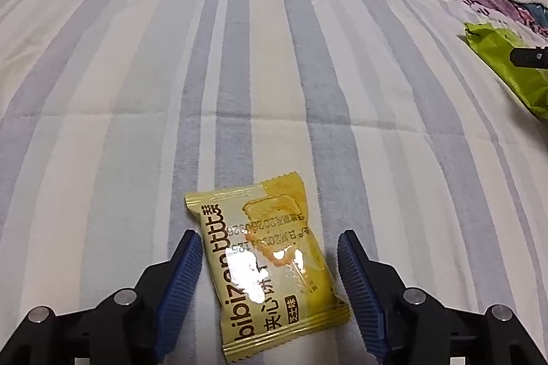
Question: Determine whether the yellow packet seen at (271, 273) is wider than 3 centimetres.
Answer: Yes

